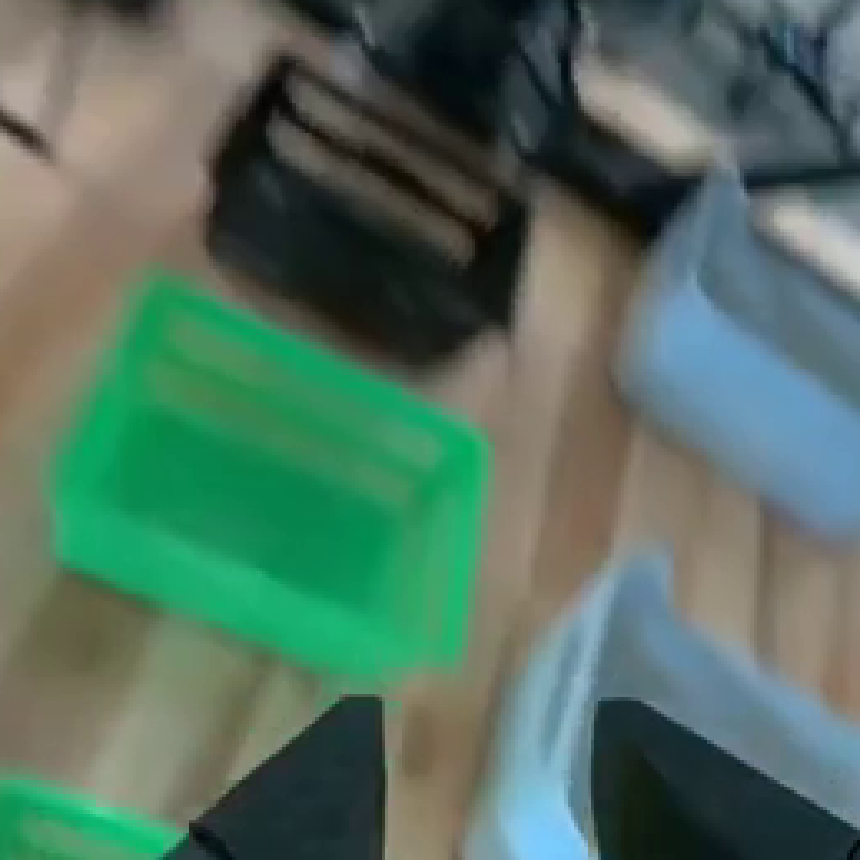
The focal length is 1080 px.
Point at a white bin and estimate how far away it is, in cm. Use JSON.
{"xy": [818, 393], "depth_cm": 54.9}
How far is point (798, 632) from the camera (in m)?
0.573
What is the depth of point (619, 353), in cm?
60.7
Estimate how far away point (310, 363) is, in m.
0.425
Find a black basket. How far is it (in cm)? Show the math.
Location: (383, 237)
Endpoints: (223, 138), (514, 298)
Span in pixels = √((514 - 223)² + (298 - 138)²) = 332 px
Real span ≈ 15.4 cm
Depth = focal length · real span / span in pixels = 1080 · 15.4 / 332 = 50.1 cm
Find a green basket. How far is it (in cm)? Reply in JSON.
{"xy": [273, 489], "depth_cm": 45.2}
